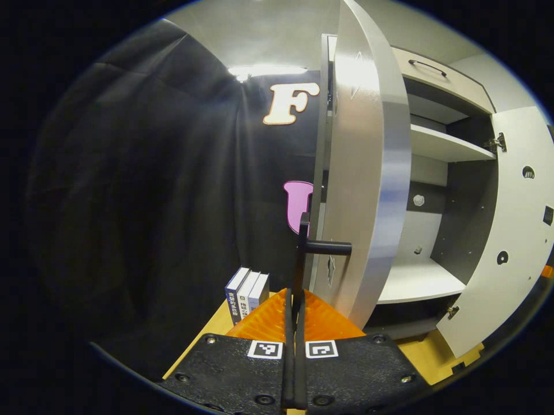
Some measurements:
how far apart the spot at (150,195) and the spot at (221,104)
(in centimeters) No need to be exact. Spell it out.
Sixty-one centimetres
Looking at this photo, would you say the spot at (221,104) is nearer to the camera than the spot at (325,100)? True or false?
False
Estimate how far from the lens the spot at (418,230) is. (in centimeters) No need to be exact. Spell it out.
Fifty-five centimetres
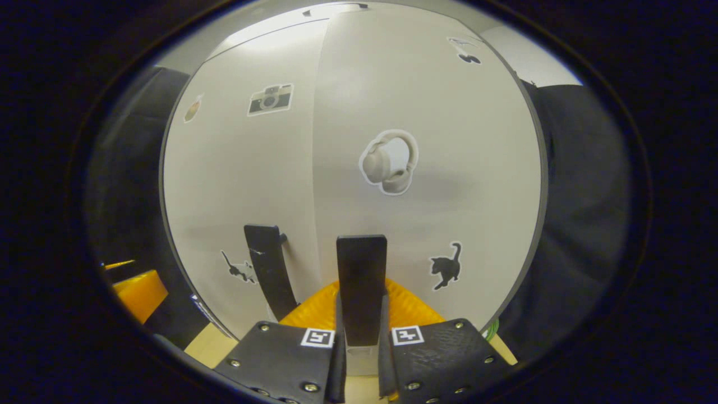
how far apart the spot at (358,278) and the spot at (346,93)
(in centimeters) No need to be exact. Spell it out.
Sixteen centimetres
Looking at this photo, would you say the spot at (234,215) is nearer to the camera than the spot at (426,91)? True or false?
False
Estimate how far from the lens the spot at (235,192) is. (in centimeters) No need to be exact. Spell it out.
Fourteen centimetres
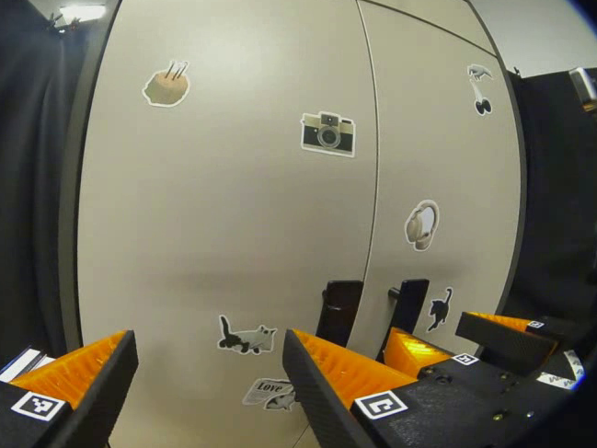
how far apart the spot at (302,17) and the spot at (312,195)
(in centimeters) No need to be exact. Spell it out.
Twenty-one centimetres
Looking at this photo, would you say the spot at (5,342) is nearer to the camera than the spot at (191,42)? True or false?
False
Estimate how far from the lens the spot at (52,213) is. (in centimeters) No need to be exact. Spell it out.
Sixty-four centimetres
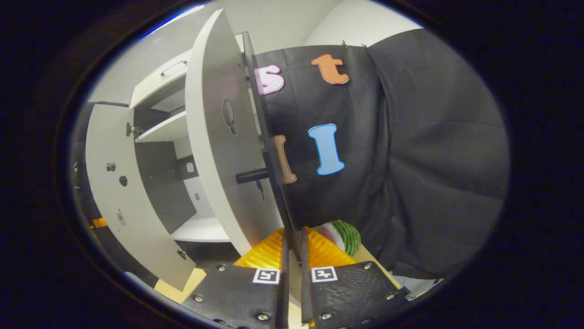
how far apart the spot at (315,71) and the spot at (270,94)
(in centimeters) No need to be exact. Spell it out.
Twenty-three centimetres
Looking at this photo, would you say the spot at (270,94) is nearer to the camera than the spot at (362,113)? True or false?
False
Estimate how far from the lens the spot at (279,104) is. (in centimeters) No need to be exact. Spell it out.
Fifty-five centimetres
